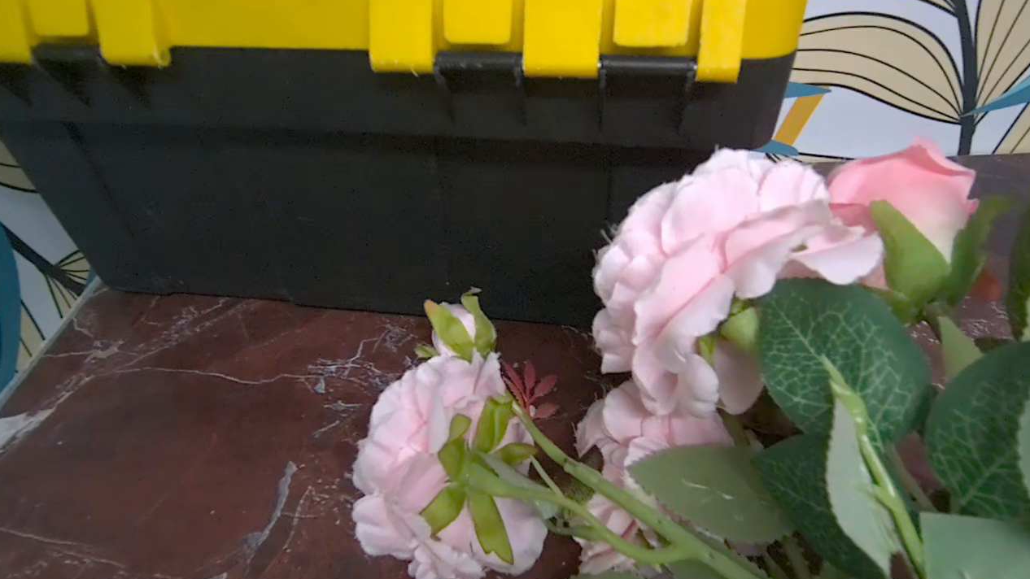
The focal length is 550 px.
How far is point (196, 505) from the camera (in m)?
0.22
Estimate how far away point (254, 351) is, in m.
0.28
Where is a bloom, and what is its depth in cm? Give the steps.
Location: (732, 229)
Edges: (631, 371), (812, 171)
Span in pixels = √((812 - 631)² + (371 - 171)²) = 270 px
Real span ≈ 7.0 cm
Depth = focal length · real span / span in pixels = 550 · 7.0 / 270 = 14.3 cm
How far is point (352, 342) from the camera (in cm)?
28.5
